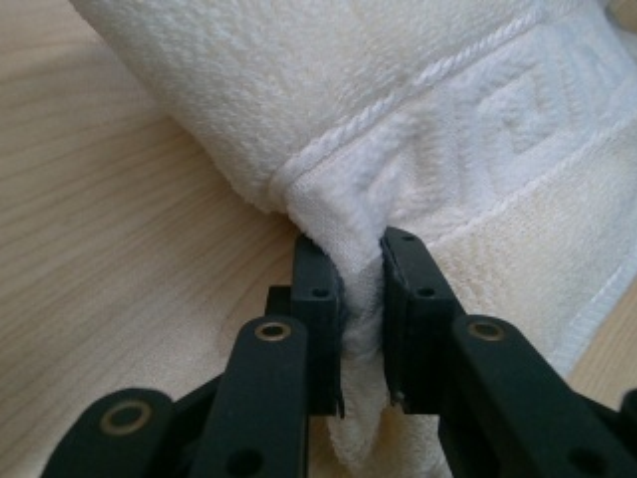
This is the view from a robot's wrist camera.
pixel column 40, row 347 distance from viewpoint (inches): 4.3
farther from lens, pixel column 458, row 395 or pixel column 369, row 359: pixel column 369, row 359
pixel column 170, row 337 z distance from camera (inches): 4.7
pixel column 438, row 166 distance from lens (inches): 4.3
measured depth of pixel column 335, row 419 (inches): 3.6
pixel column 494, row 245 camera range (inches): 4.5
